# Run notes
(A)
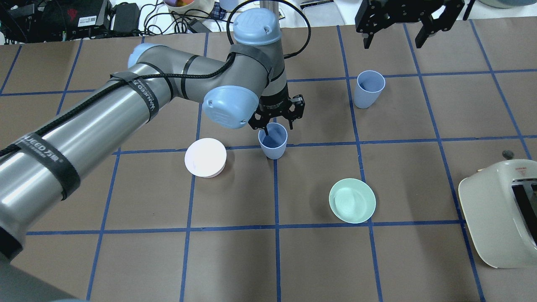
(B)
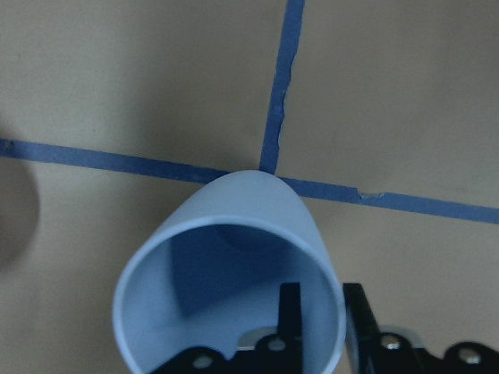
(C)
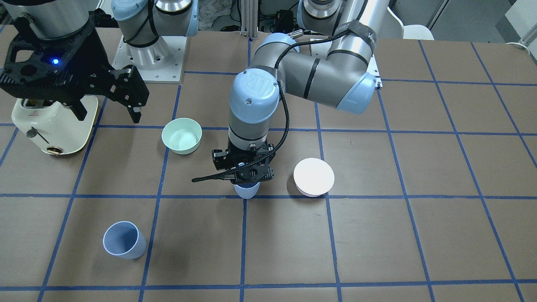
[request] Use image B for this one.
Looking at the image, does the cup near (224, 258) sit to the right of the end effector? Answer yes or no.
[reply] no
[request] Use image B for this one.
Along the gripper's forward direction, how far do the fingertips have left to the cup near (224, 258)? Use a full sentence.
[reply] The remaining forward travel before the fingers are even with the cup near (224, 258) is 2.8 in.
